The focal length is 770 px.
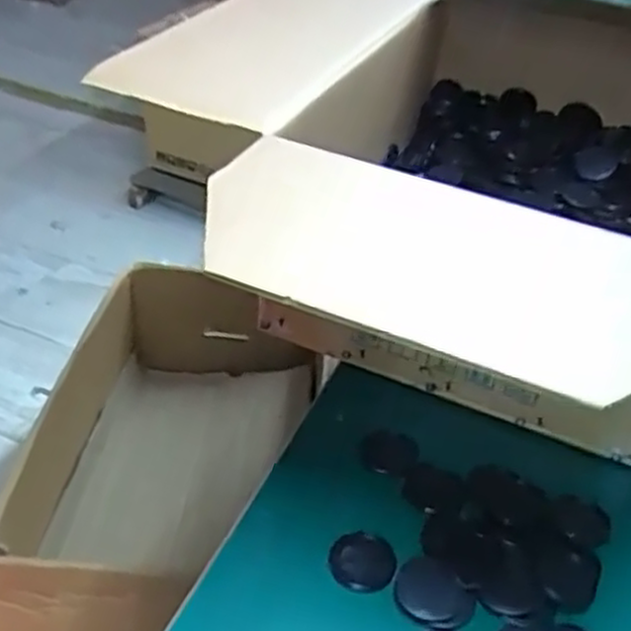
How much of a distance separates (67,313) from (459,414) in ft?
4.590

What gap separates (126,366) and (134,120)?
1350 millimetres

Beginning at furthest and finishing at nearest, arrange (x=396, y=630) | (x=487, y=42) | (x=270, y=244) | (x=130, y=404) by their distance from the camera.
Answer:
(x=130, y=404) > (x=487, y=42) > (x=270, y=244) > (x=396, y=630)

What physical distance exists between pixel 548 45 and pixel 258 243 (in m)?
0.594

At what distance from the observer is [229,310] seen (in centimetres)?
146.3

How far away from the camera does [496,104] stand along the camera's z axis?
110.7 centimetres

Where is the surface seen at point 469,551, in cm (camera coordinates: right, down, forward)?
(11.9, 18.2, 59.0)

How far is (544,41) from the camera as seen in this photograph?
1.081m

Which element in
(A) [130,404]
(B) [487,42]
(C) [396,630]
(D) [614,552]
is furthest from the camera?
(A) [130,404]

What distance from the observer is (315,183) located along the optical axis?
673mm

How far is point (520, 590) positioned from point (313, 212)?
1.183 feet

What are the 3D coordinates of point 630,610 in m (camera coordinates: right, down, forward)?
(0.230, 0.216, 0.556)

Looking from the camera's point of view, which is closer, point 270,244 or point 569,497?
point 569,497

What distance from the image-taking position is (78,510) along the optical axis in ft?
4.262

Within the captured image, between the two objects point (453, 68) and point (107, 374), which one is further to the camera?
point (107, 374)

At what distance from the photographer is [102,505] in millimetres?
1293

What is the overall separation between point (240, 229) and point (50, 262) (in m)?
1.495

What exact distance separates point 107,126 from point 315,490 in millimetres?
2250

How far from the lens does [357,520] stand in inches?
23.83

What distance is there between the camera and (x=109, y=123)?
263.8 centimetres

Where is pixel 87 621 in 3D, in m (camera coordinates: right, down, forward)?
(-0.285, 0.383, 0.959)

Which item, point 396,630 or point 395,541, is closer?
point 396,630

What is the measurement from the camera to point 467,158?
1067mm
